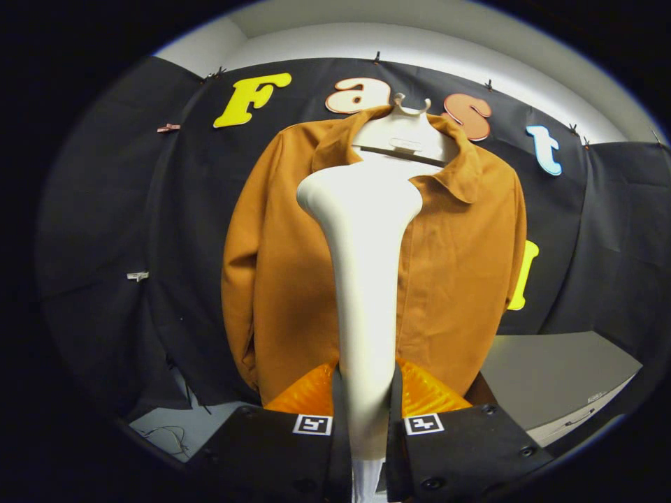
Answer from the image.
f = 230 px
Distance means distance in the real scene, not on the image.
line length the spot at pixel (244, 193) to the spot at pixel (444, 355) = 15 inches
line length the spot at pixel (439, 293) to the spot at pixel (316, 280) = 6 inches
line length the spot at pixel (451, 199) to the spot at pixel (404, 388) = 10 inches
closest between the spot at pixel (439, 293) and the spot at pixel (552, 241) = the spot at pixel (439, 293)
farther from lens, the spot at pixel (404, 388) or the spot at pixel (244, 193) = the spot at pixel (244, 193)
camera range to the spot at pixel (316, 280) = 11 inches
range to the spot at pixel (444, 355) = 10 inches
